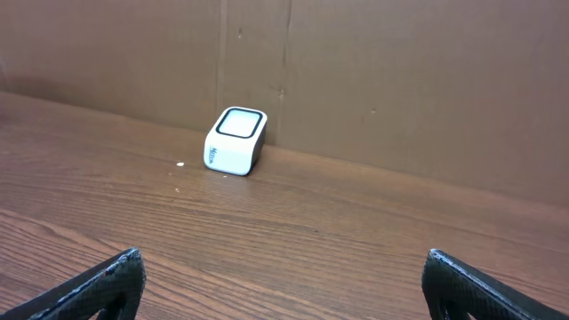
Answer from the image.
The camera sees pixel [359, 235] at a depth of 0.407 m.
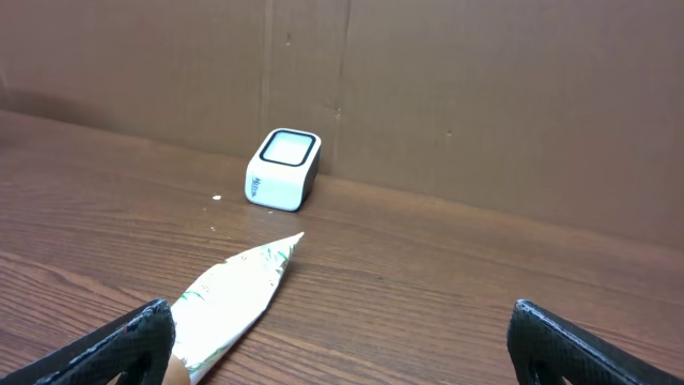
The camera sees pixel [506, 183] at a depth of 0.593 m.
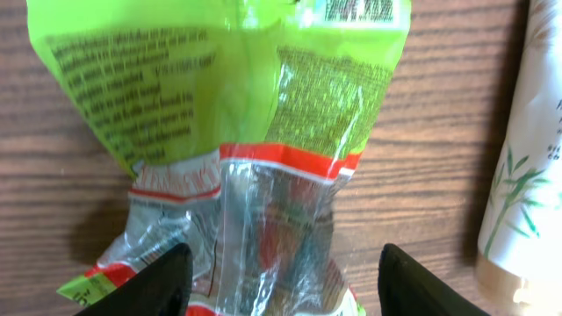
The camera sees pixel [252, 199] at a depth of 0.111 m.
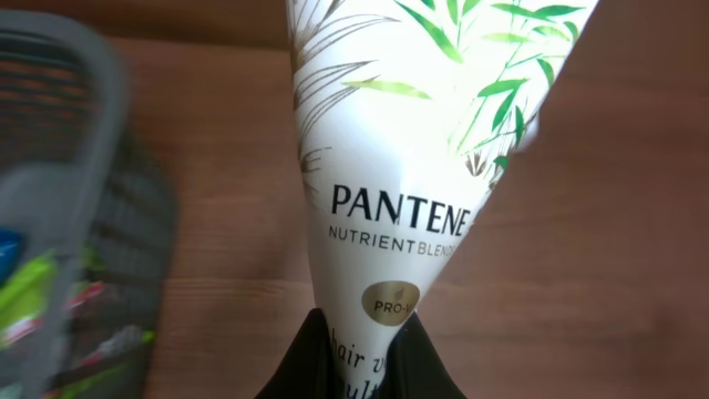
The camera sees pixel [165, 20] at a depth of 0.563 m.
